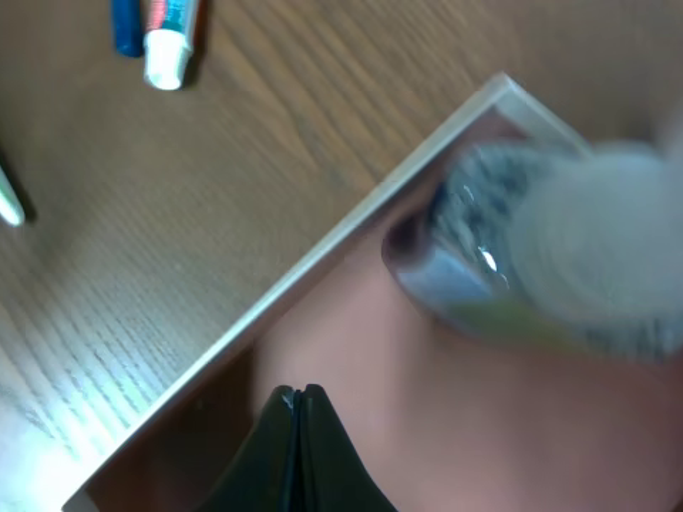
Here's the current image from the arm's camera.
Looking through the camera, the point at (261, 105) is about 24.3 cm away.
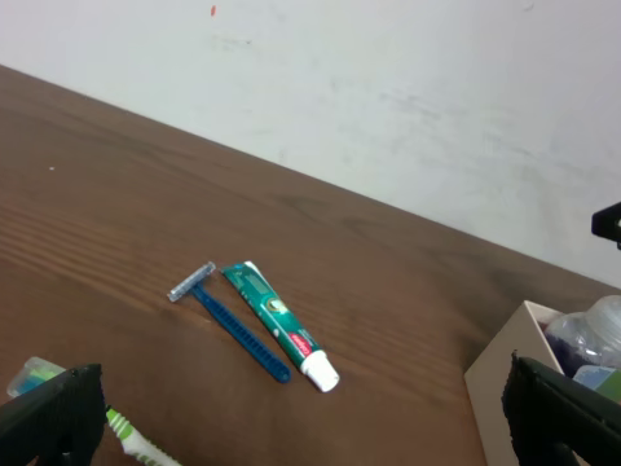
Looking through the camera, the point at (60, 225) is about 35.9 cm away.
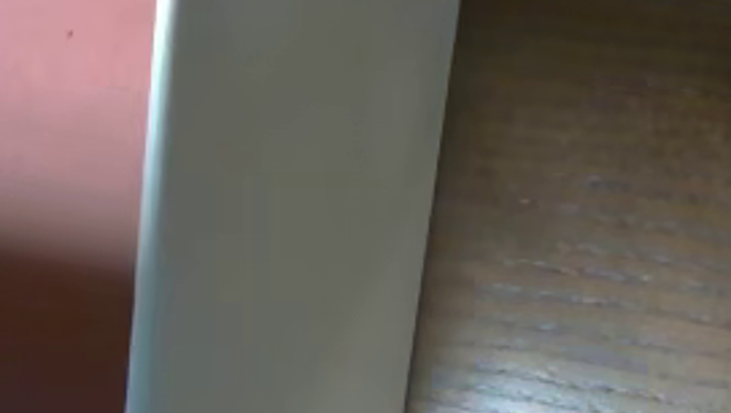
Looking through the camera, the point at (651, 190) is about 15.3 cm away.
